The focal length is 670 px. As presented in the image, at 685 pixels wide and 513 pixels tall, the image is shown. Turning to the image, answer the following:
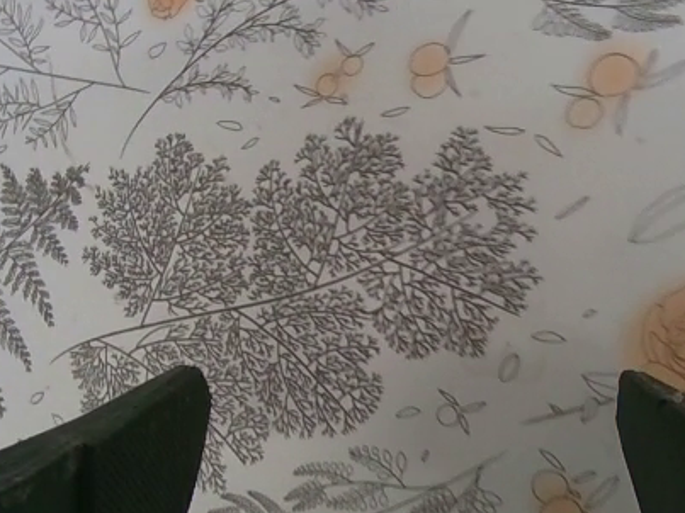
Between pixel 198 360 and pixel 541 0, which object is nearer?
pixel 541 0

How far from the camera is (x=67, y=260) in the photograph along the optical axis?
9.03 inches

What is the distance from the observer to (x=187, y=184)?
0.210 metres

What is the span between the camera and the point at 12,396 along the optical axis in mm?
235

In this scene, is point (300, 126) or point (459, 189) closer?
point (459, 189)

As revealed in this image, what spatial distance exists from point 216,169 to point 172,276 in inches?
1.40

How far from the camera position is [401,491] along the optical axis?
0.171 meters

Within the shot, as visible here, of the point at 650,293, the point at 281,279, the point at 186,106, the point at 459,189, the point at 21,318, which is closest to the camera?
the point at 650,293

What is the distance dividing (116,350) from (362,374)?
8.6 centimetres

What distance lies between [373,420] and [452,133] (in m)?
0.079

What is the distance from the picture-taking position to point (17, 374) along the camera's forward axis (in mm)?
235

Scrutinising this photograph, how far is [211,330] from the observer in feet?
0.661

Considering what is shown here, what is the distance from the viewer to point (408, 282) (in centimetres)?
17.6

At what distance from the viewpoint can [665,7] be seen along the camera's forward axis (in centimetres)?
15.4

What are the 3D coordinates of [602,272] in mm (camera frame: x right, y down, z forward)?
(62, 4, 154)

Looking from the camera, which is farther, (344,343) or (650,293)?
(344,343)

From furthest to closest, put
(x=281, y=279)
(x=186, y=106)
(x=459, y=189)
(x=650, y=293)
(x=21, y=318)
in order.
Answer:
(x=21, y=318) → (x=186, y=106) → (x=281, y=279) → (x=459, y=189) → (x=650, y=293)

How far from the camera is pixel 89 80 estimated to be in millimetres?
232

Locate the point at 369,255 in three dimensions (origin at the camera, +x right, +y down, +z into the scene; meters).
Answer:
(0.008, 0.000, 0.181)

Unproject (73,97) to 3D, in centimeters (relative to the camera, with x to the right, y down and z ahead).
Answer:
(-8.9, -5.3, 23.4)

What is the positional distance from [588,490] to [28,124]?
0.216m

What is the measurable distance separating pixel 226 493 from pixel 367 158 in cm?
10.5

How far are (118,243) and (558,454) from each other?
149 millimetres
